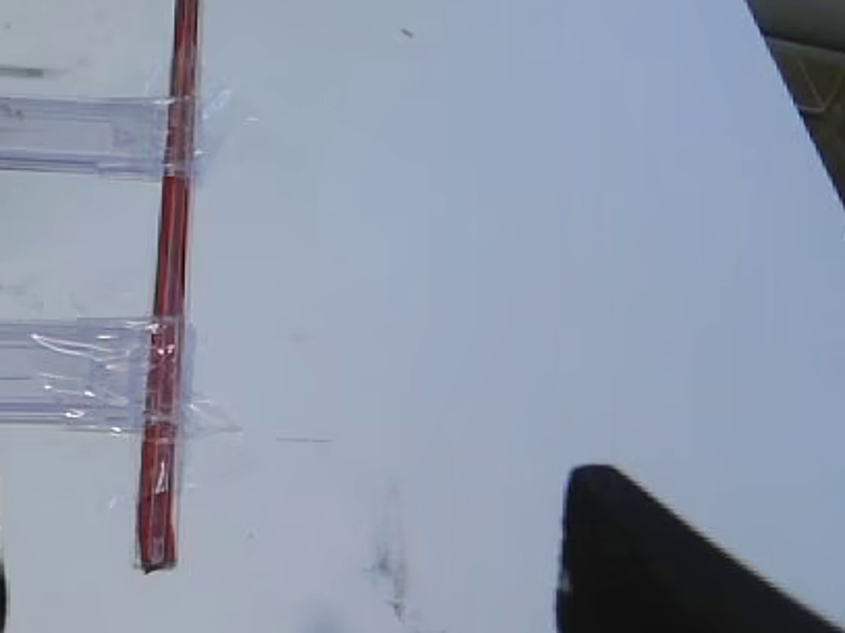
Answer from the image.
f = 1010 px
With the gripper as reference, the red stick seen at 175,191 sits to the left.
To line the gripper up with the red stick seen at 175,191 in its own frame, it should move 36 millimeters to the left and 36 millimeters down.
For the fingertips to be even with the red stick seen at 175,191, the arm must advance 247 millimeters.
